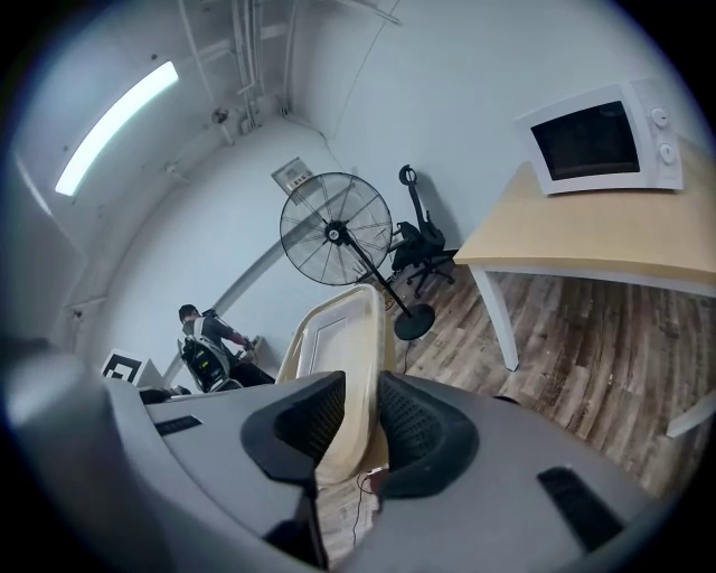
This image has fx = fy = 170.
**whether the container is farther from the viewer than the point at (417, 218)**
no

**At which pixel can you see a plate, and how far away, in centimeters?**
no plate in view

